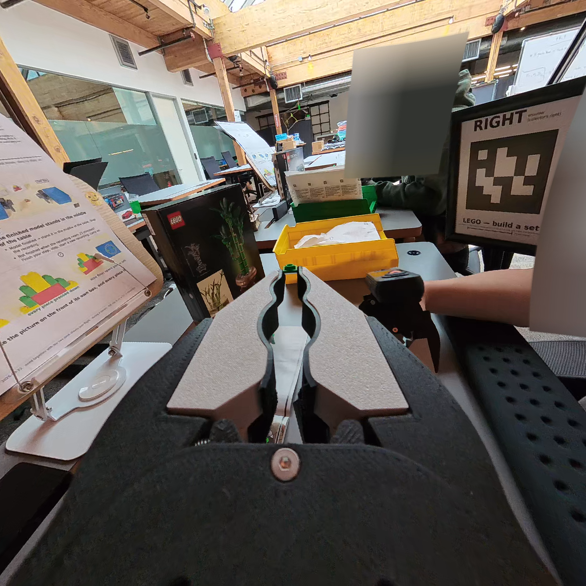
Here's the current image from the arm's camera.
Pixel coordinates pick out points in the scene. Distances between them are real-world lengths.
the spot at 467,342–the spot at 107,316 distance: 55 centimeters
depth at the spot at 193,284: 47 centimeters
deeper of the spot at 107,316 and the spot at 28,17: The spot at 28,17
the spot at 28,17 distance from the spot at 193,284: 557 centimeters
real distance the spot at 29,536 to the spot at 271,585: 45 centimeters
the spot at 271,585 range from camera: 4 centimeters
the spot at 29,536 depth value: 28 centimeters
